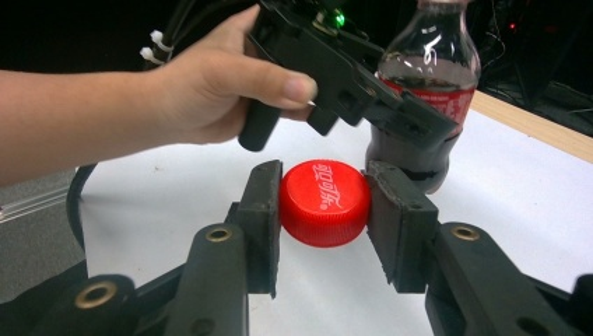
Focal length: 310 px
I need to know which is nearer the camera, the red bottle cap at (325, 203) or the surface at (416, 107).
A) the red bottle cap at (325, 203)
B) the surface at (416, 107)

A

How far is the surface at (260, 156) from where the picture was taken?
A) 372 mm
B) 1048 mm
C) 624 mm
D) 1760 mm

A

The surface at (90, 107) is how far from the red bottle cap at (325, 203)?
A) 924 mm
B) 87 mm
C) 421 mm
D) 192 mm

D

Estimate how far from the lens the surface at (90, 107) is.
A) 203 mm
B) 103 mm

A

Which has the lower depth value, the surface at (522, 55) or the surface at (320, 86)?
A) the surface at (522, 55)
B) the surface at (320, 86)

B

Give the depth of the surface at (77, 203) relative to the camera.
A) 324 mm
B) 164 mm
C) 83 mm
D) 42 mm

A

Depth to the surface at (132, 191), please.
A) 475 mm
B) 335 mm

B

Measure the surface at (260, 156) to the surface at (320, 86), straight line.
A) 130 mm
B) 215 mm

B

